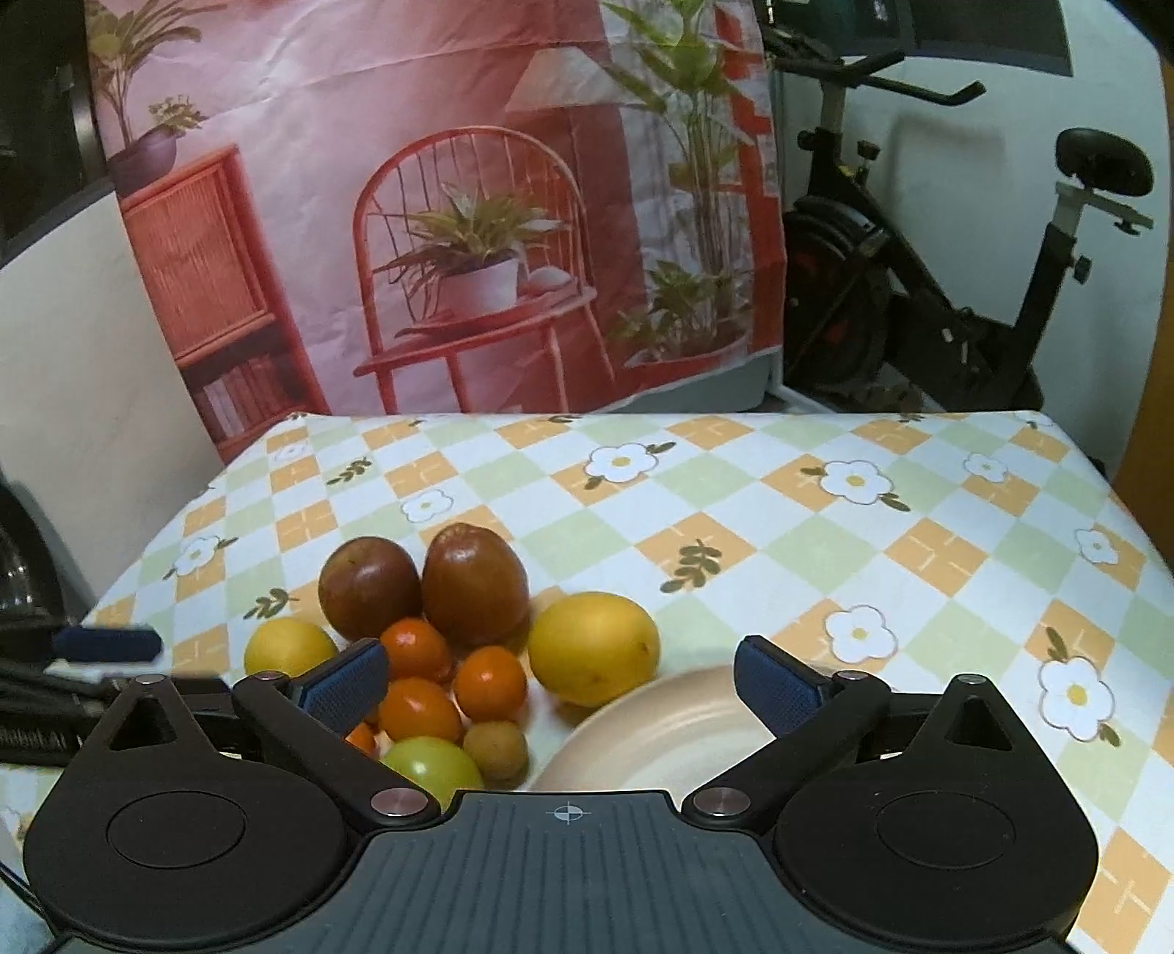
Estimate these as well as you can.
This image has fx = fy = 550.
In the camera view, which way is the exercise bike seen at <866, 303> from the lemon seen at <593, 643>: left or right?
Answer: Right.
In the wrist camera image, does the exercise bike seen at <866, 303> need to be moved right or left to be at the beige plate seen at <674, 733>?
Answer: Left.
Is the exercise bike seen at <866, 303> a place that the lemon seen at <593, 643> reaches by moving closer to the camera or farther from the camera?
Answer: Farther.
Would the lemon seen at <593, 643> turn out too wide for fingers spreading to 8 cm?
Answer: No.
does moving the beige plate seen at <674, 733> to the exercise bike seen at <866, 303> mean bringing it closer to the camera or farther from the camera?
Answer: Farther.
